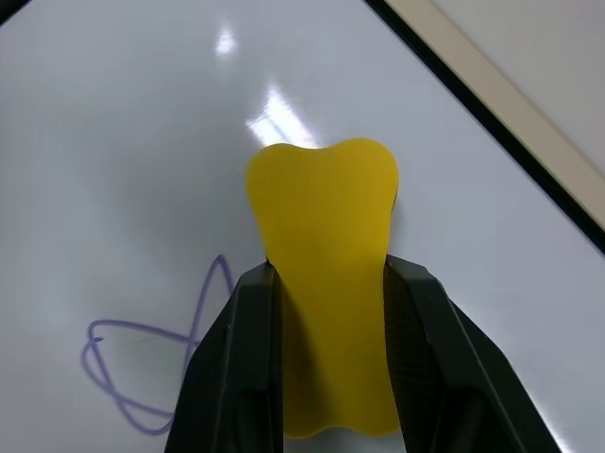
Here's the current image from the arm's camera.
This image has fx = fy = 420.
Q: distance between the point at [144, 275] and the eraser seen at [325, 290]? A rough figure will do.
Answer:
~58 mm.
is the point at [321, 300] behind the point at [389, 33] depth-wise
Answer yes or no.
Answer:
No.
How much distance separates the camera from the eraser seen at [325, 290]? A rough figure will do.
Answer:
~93 mm.
